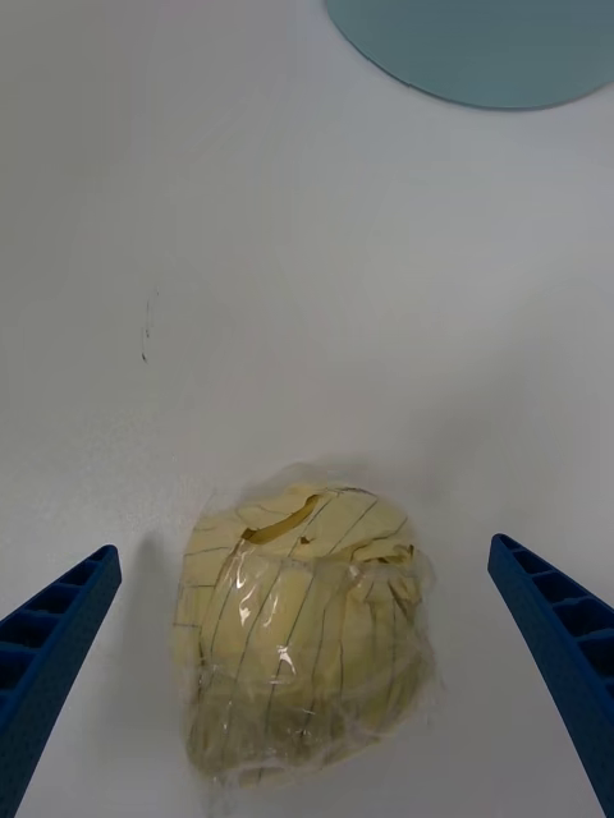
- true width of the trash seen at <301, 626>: 54 mm
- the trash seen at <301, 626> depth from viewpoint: 95 mm
